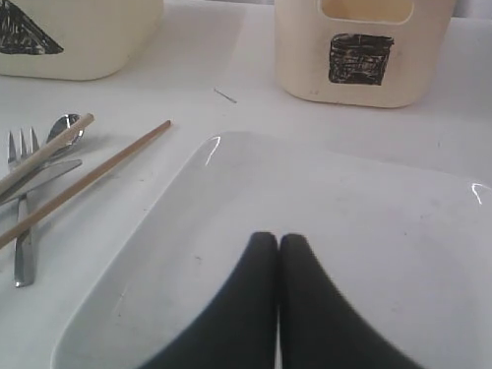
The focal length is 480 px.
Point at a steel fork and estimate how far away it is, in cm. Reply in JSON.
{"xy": [25, 254], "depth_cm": 30.5}
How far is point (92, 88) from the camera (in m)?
0.48
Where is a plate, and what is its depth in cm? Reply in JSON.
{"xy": [418, 247], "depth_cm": 31.3}
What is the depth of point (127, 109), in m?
0.45
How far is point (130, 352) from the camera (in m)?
0.25
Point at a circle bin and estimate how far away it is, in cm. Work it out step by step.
Position in the image: (343, 58)
Opposite edges: (276, 13), (452, 13)
Size in pixels = 452 - 276 = 176 px
True size ~ 14.2 cm
Depth = focal length * true size / size in pixels = 480 * 14.2 / 176 = 38.7 cm
